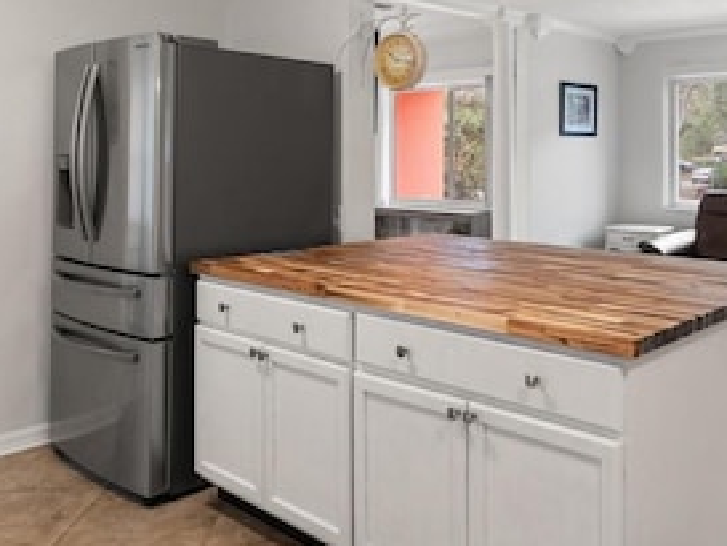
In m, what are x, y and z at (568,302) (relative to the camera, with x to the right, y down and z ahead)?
(0.53, 0.07, 1.91)

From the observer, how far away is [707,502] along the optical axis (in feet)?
6.17

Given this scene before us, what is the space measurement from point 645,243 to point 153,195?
412cm

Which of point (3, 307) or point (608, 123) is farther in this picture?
point (608, 123)

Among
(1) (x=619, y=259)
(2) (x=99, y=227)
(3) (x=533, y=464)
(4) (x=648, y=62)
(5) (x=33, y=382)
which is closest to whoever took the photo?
(3) (x=533, y=464)

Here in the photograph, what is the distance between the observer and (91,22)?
3.72m

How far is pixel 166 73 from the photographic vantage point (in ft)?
9.35

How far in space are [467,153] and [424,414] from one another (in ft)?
17.0

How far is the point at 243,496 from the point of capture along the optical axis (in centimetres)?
283

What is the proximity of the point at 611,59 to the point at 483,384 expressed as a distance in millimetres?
5705

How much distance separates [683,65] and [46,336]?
537 cm

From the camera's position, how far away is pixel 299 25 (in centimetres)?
363

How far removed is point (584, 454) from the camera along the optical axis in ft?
5.49

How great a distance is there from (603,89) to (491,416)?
555 centimetres

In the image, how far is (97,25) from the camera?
3741 mm

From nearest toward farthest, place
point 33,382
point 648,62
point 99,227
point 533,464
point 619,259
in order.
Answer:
point 533,464 → point 619,259 → point 99,227 → point 33,382 → point 648,62

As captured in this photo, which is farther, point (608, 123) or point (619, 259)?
point (608, 123)

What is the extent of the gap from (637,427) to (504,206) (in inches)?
149

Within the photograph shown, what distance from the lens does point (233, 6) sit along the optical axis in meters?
4.08

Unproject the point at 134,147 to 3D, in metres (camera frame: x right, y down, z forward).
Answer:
(-0.83, -0.48, 2.97)

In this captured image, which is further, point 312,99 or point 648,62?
point 648,62

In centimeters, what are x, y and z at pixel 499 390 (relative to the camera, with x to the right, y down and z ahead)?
(34, 27, 186)

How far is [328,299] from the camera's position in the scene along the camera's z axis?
2356 millimetres
